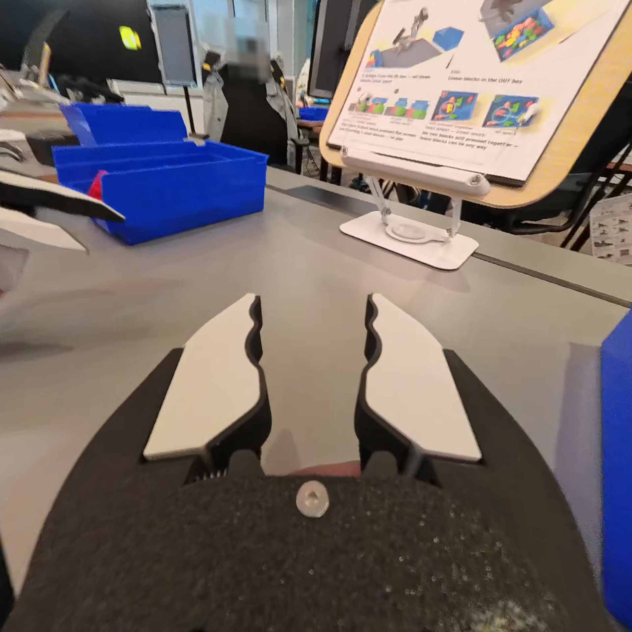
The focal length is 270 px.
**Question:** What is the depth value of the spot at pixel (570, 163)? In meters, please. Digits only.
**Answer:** 0.28

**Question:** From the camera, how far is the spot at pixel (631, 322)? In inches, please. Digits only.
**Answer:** 10

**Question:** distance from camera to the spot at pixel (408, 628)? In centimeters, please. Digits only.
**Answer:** 4

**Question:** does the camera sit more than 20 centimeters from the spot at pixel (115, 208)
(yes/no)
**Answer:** yes

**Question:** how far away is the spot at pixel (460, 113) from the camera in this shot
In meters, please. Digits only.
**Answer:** 0.33

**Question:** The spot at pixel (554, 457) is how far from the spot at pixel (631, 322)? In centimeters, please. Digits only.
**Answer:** 16

